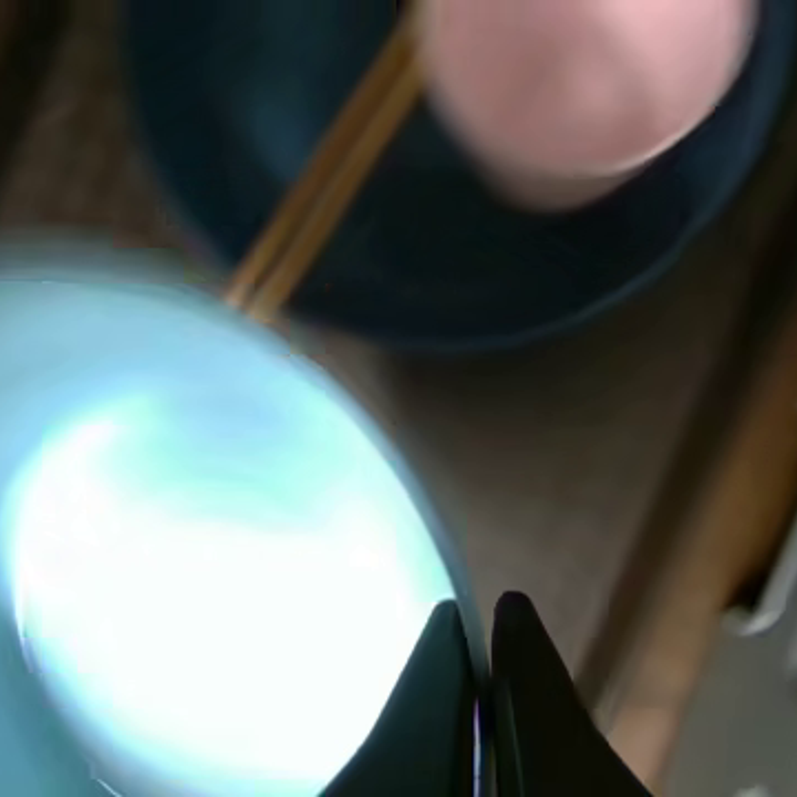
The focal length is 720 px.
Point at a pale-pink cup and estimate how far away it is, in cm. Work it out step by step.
Location: (572, 80)
Opposite edges: (435, 105), (716, 105)
Apparent size = 716 - 435 = 281 px
Real size ≈ 6.6 cm
Distance = focal length × real size / apparent size = 720 × 6.6 / 281 = 16.9 cm
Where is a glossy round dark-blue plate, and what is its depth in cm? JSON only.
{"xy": [454, 273], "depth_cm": 23.8}
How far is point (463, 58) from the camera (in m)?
0.173
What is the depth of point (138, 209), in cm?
27.0
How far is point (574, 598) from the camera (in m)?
0.257
